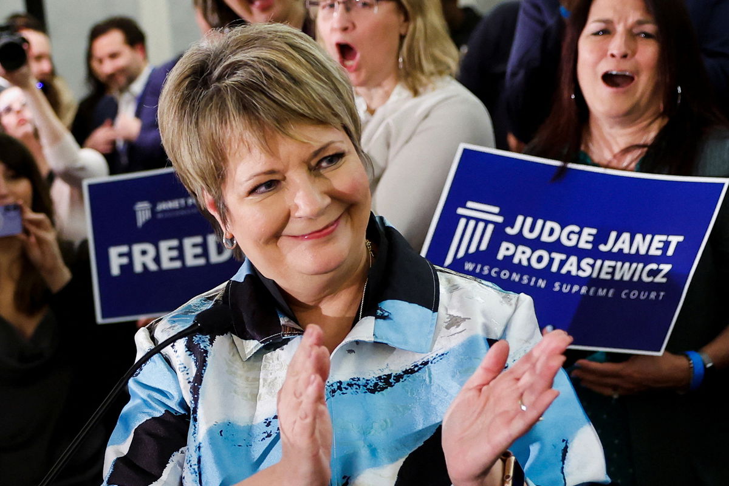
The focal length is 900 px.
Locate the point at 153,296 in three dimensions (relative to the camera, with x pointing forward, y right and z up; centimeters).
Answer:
(240, -56, -14)

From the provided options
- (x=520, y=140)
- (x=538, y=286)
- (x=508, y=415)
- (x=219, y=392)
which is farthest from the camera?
(x=520, y=140)

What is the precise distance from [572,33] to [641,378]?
78cm

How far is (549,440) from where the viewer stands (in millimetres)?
1241

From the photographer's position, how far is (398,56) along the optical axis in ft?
7.45

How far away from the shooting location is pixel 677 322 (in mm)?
1922

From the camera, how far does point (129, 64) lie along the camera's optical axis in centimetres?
358

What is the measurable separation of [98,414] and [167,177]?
1262 millimetres

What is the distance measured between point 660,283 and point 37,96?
192cm

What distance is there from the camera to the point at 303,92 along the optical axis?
1.24 metres

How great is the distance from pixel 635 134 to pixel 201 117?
43.0 inches

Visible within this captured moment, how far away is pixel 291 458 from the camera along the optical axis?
1120mm

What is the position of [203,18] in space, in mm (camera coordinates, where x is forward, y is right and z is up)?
(2594, -465, 648)

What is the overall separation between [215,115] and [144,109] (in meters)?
1.75

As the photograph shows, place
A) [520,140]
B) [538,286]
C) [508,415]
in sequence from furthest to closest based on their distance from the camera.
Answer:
[520,140] > [538,286] > [508,415]

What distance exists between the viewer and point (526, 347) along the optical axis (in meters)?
1.28

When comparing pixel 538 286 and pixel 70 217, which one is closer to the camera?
pixel 538 286

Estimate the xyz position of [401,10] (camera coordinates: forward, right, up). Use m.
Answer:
(2.24, 0.09, 0.58)

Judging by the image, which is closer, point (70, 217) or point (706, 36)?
point (706, 36)

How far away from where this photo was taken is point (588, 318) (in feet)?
6.00

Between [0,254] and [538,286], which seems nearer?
[538,286]

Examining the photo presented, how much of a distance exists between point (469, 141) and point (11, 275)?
4.64 feet

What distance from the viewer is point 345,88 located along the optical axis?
1302 millimetres
